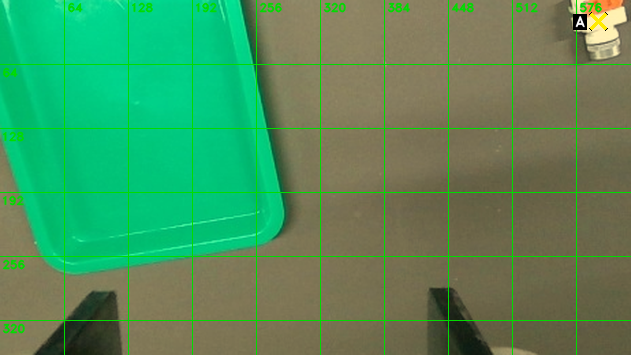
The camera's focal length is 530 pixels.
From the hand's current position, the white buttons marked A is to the right.
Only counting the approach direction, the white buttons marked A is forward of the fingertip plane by 329 millimeters.
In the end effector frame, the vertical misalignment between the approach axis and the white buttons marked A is 129 millimeters up.
